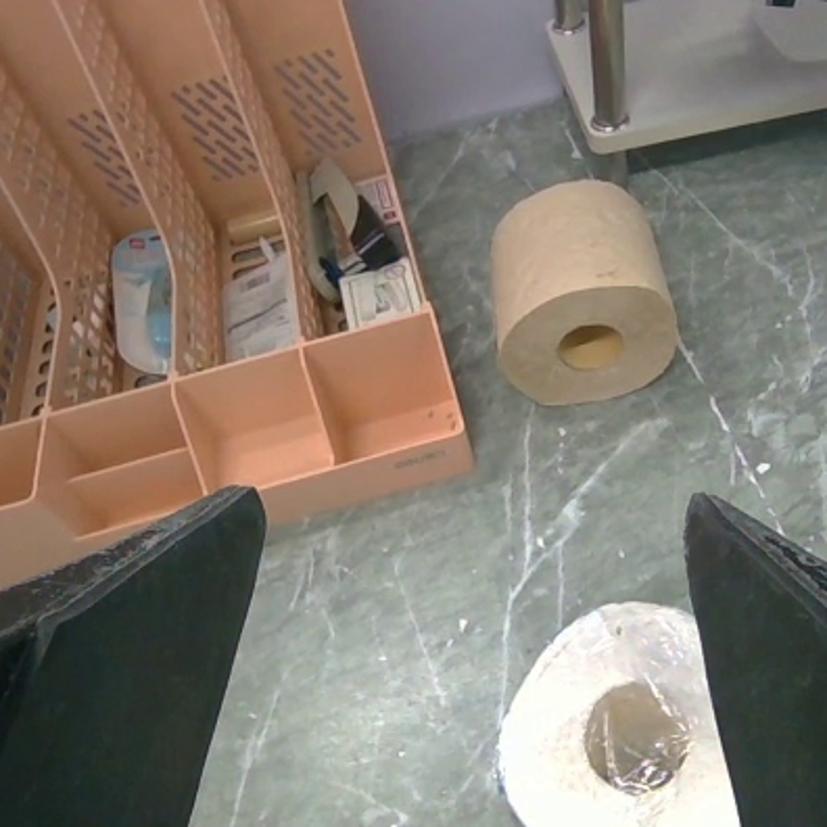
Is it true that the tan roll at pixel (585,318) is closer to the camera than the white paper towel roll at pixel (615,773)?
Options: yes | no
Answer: no
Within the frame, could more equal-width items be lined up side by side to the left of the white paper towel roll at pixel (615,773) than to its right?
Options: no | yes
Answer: yes
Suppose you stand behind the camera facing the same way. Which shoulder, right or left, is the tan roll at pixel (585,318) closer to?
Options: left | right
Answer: right
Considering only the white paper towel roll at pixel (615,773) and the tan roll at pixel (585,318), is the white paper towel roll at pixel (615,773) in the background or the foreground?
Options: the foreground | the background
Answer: the foreground
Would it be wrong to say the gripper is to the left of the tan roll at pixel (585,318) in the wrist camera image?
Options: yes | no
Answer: no
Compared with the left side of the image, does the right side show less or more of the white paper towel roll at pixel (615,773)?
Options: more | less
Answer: more
